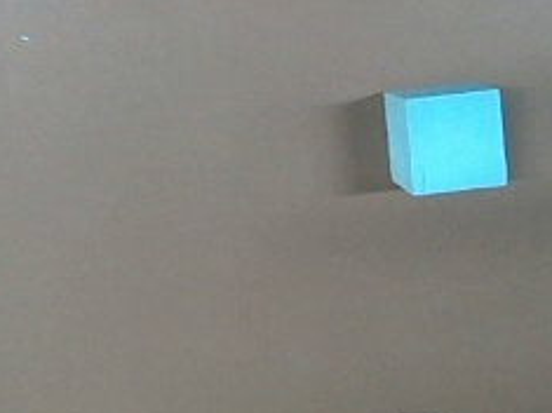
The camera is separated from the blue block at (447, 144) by 0.559 m.
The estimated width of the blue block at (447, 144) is 0.069 m.
